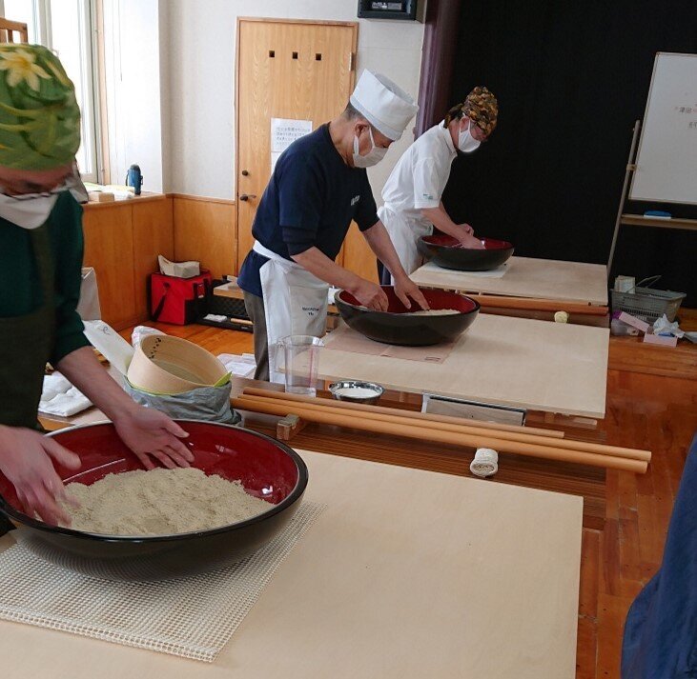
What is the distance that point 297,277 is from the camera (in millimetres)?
2422

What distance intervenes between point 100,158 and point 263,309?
334cm

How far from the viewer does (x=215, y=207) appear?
5340 millimetres

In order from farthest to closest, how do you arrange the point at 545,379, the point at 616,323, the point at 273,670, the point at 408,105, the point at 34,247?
the point at 616,323 → the point at 408,105 → the point at 545,379 → the point at 34,247 → the point at 273,670

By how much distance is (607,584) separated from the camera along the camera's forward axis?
2.31 m

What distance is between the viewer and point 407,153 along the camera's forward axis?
3.53 metres

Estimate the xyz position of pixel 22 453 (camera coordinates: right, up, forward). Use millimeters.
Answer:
(-368, -129, 787)

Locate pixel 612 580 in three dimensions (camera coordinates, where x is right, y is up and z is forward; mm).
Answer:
(885, -808, 2338)

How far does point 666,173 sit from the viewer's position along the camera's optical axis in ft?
16.0

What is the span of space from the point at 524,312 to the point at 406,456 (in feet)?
4.65

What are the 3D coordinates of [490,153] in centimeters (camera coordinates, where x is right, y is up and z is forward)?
(109, 143, 537)

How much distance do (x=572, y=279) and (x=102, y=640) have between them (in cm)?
287

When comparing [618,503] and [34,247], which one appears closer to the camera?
[34,247]

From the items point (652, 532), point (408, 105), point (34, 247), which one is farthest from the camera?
point (652, 532)

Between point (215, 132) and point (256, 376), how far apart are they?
3146 mm

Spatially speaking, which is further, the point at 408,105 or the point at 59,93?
the point at 408,105

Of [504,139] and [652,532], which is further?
[504,139]

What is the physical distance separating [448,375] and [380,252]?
804 millimetres

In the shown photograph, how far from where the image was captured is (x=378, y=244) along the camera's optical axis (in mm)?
2477

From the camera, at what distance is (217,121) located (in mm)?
5184

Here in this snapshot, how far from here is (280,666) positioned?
2.38ft

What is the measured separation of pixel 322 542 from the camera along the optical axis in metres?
0.94

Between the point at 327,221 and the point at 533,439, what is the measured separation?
1219mm
